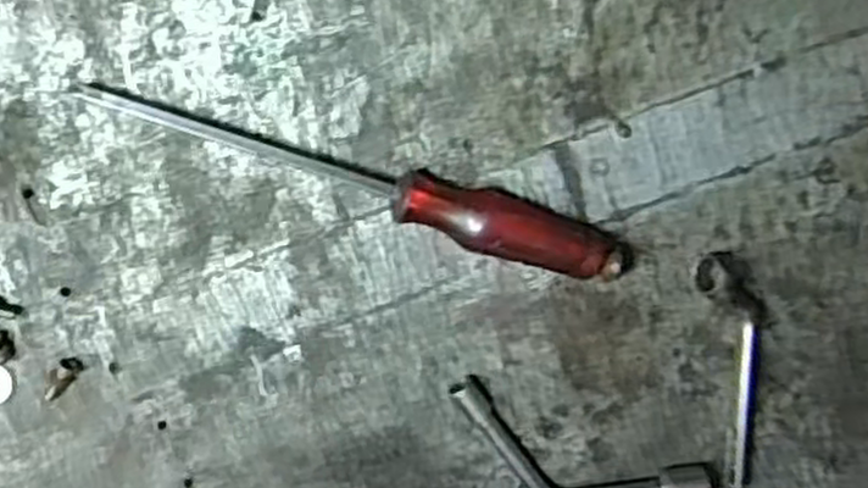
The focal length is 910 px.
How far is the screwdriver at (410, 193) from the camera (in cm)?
37.6
